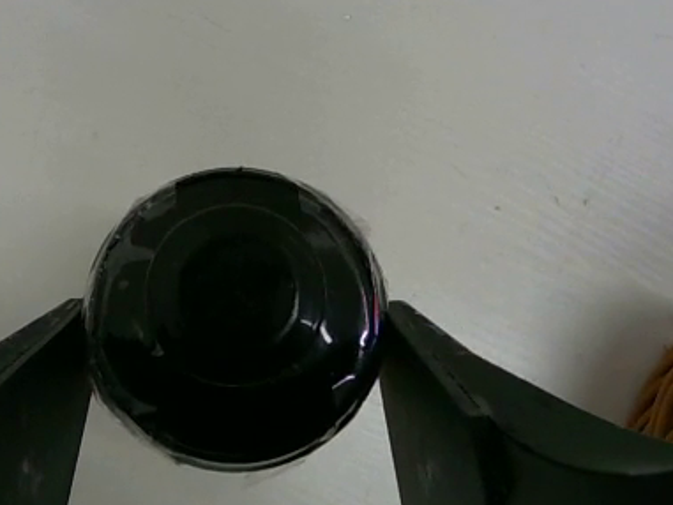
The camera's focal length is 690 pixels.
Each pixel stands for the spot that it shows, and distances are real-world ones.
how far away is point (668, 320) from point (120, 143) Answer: 0.207 m
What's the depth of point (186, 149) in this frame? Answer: 0.245 m
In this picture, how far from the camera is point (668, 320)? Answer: 0.261 m
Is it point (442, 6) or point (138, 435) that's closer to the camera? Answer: point (138, 435)
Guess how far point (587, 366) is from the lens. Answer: 0.253 m
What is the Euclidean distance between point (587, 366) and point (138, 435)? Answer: 0.178 m
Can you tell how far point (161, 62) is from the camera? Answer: 0.250 m
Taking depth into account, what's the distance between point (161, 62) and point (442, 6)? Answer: 0.111 m
